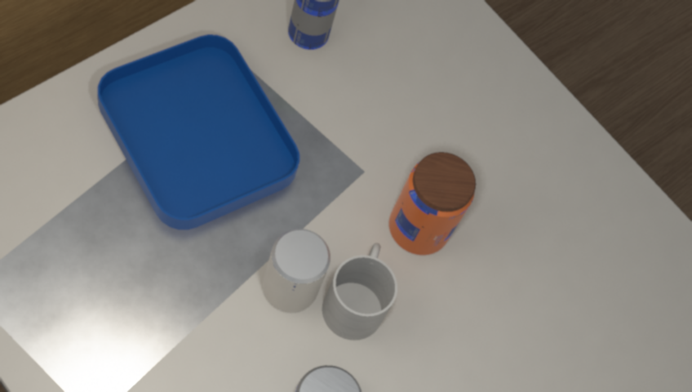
the tray near x=197, y=131 depth (from camera) - 5.1 ft.
sensor-to-surface at x=407, y=207 distance - 4.7 ft.
sensor-to-mug near x=361, y=295 distance - 4.9 ft.
the can near x=295, y=269 camera depth - 4.5 ft.
depth to the jar near x=432, y=203 - 4.6 ft.
closer to camera (the surface at x=2, y=171 vs the surface at x=679, y=195) - The surface at x=2, y=171.
measured depth of the surface at x=337, y=301 - 4.5 ft.
